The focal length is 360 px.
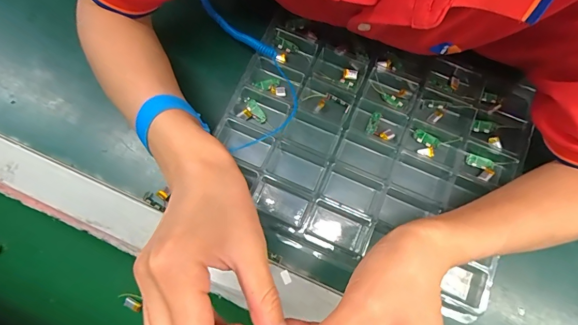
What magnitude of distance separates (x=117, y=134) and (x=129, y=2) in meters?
0.137

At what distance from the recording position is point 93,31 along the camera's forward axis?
314 millimetres

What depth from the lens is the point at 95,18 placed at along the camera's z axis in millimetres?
315

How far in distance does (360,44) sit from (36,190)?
0.364 meters

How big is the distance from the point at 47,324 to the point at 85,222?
0.611m

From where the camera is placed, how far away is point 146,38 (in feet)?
1.029

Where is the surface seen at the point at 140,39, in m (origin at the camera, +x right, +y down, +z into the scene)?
(-0.128, -0.107, 0.310)

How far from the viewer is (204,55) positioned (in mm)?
403

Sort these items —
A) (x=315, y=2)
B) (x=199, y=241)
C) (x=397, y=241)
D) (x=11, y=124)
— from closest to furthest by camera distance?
(x=199, y=241), (x=397, y=241), (x=315, y=2), (x=11, y=124)

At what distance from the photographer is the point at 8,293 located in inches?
29.76

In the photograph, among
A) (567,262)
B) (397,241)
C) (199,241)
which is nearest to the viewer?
(199,241)

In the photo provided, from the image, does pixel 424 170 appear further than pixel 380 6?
Yes

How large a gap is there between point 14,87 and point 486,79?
498 mm

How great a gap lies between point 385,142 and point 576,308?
234 mm

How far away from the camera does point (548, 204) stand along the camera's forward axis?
0.862 ft

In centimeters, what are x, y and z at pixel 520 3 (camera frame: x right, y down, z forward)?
(14.4, -9.9, 21.1)

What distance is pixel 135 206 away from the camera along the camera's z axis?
363 mm

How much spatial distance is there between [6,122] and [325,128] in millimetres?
332

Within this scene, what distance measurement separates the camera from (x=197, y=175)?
0.227 meters

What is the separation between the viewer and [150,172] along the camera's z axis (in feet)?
1.200

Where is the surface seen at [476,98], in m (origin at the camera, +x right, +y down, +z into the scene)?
(0.194, -0.066, 0.359)

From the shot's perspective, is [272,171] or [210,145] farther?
[272,171]

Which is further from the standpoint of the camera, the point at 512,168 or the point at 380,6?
the point at 512,168
